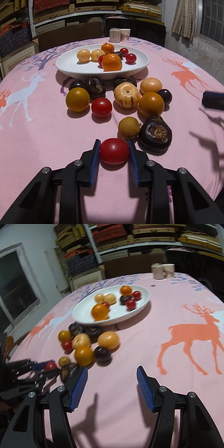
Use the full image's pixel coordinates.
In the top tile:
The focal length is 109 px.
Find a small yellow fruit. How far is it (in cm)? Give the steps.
Position in the image: (129, 128)
Opposite edges: (121, 119), (137, 136)
Span in the image = sqrt((137 - 121)^2 + (136 - 119)^2) = 23 px
Actual span ≈ 2.7 cm
Depth = focal length * actual span / span in the image = 109 * 2.7 / 23 = 12.8 cm
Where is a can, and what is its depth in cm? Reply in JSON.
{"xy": [114, 35], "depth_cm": 49.2}
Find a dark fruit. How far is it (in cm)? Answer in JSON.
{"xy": [156, 136], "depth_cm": 11.6}
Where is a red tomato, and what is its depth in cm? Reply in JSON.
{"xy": [114, 151], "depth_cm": 9.9}
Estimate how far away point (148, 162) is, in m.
0.077
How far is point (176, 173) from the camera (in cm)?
6.5
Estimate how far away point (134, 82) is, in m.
0.185
